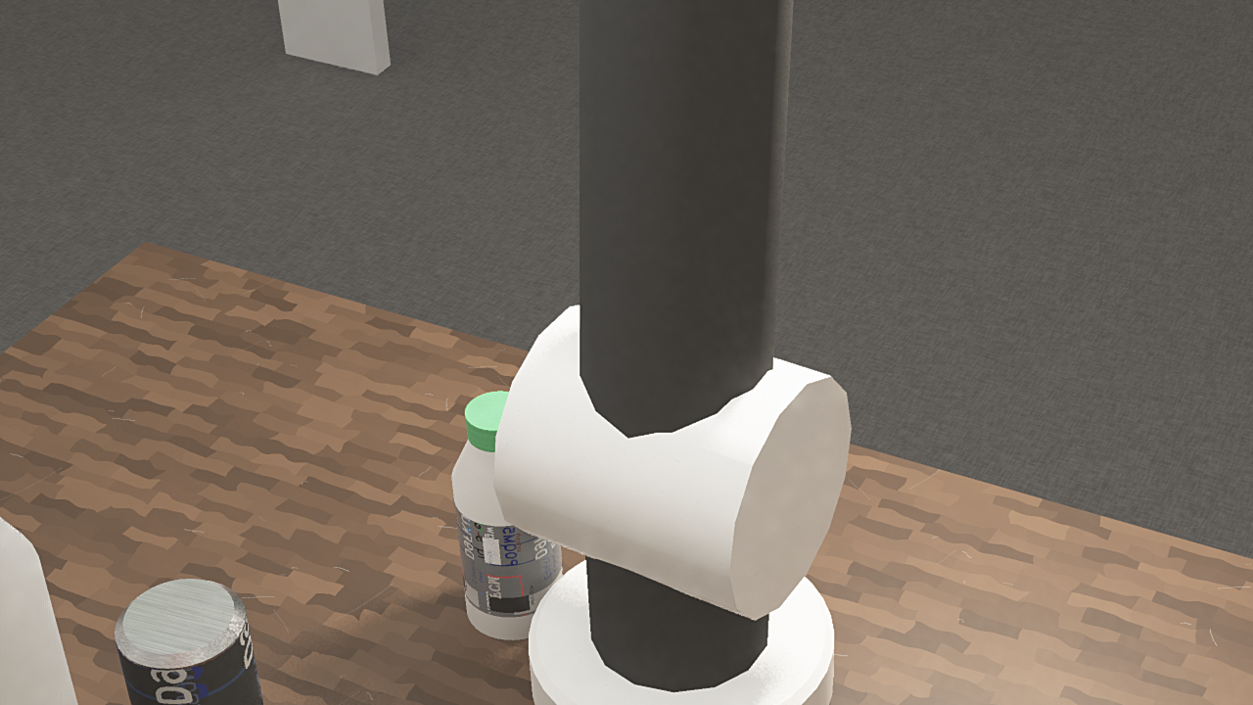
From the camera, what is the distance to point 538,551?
3.351 feet

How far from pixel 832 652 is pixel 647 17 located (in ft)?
1.104

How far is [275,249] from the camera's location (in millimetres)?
2865

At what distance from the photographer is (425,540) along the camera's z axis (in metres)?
1.111

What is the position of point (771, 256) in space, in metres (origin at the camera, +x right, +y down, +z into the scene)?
(0.059, -0.039, 0.867)

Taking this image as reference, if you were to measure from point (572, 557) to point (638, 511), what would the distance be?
211 millimetres

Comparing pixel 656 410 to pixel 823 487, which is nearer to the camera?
pixel 656 410

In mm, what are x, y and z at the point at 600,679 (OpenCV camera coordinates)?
(-12, 148, 974)

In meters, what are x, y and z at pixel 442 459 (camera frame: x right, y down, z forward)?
(-0.100, 0.058, 1.165)

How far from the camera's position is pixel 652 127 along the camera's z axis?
2.678 ft

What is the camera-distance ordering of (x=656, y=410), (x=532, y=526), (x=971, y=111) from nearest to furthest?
1. (x=656, y=410)
2. (x=532, y=526)
3. (x=971, y=111)

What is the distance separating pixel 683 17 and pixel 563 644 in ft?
1.091

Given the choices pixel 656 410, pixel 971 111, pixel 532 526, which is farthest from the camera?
pixel 971 111

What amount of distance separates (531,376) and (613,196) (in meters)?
0.110

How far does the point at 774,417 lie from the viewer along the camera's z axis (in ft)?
2.866

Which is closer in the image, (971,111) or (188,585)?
(188,585)

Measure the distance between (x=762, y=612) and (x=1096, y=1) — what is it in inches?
102.73

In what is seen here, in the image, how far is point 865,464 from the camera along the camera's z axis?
1.147m

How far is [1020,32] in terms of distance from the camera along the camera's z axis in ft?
10.754

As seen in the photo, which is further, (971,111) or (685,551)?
(971,111)

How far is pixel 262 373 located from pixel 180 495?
0.113 meters

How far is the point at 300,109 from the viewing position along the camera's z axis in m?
3.176

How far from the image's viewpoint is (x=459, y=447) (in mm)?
1173
